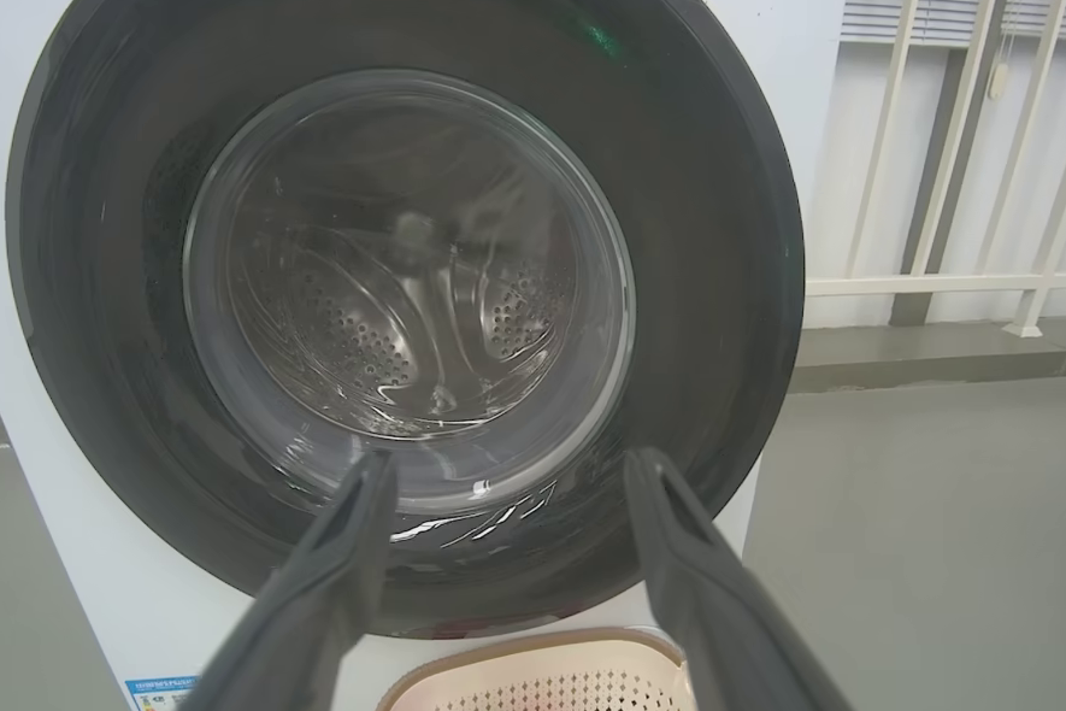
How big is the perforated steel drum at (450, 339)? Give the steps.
Real size ~ 32.9 cm
Edges: (252, 120), (567, 467)
Apparent size = sqrt((567 - 252)**2 + (467 - 120)**2) = 469 px
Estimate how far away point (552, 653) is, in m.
0.553
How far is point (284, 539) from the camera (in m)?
0.449
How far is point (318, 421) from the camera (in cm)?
48.4
